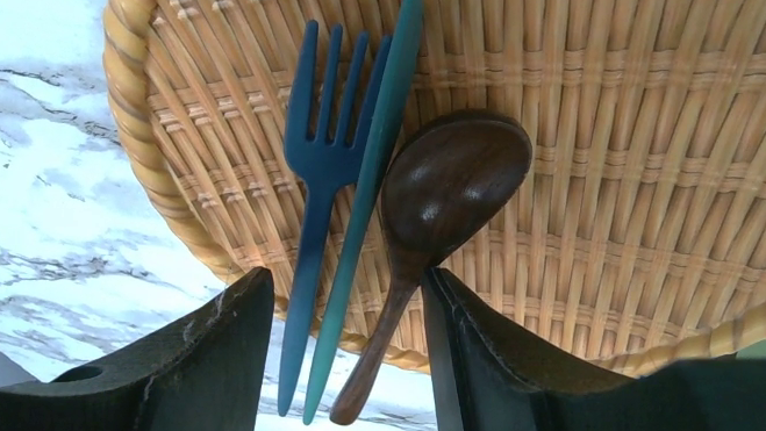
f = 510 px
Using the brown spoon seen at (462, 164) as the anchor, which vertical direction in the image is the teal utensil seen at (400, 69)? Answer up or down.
up
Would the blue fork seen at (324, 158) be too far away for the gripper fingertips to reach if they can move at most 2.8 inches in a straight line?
no
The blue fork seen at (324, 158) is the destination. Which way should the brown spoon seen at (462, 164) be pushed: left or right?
left
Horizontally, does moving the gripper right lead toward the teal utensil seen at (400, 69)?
yes
